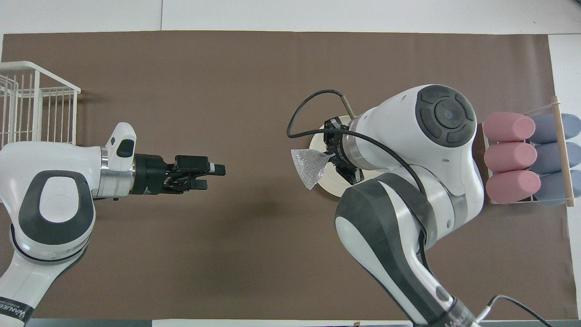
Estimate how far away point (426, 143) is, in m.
0.317
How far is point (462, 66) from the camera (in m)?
0.884
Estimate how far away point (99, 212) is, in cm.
84.0
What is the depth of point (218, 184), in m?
0.852
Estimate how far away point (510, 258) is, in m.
0.829
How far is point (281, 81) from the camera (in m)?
0.886
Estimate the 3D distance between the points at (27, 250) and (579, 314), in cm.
121.3
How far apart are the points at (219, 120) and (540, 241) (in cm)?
93.9
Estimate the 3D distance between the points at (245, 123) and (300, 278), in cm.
44.7
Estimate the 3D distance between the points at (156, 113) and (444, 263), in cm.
88.2
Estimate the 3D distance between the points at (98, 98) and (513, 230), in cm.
120.4
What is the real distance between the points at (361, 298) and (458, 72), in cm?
68.2
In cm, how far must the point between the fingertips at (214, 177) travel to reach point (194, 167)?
10.2
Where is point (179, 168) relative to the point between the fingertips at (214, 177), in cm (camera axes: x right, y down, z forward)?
-3.7, -2.1, -11.0
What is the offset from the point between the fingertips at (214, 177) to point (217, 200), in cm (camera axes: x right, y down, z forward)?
-3.9, 7.1, 18.5
